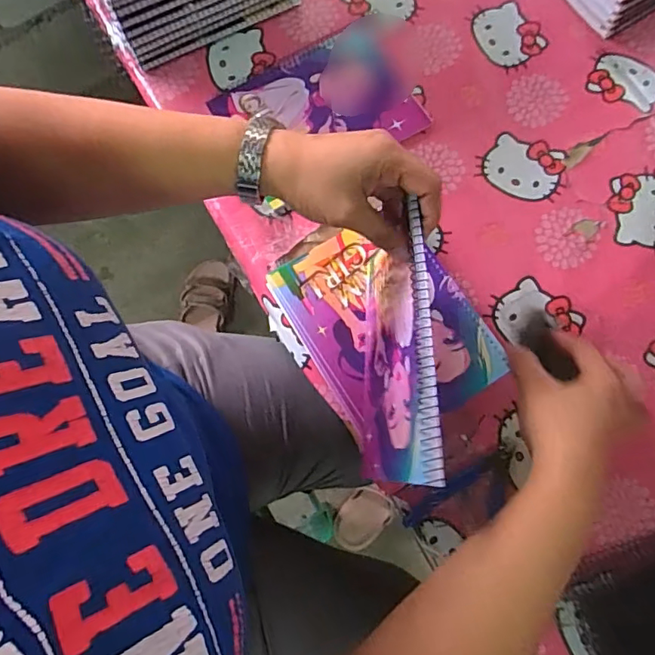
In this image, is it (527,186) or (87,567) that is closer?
(87,567)

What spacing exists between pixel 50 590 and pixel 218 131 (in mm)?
276

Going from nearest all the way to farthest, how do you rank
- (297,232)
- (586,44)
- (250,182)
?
(250,182), (297,232), (586,44)

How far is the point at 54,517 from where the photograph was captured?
0.202 metres

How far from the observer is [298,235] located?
1.736 feet

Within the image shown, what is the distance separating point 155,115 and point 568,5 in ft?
1.705

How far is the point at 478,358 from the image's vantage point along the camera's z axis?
18.77 inches

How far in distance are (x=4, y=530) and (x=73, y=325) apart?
94mm

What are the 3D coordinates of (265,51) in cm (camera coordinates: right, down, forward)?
(-7.0, -30.9, 57.9)

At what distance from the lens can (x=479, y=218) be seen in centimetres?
53.4

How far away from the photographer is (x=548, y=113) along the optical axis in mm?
565

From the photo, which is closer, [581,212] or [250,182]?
[250,182]

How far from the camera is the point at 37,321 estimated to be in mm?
230

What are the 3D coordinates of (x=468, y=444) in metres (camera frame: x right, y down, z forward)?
(0.131, 0.109, 0.478)

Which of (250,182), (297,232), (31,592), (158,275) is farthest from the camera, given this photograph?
(158,275)

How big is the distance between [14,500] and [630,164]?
0.609 m

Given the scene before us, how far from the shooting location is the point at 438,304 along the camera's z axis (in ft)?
1.613

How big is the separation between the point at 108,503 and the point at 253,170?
223 millimetres

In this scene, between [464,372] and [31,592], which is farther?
[464,372]

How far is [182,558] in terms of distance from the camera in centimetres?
22.8

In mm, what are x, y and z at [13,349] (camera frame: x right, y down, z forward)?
(-131, 9, 215)

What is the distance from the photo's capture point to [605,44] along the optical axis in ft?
1.917

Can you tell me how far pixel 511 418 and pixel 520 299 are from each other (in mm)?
119
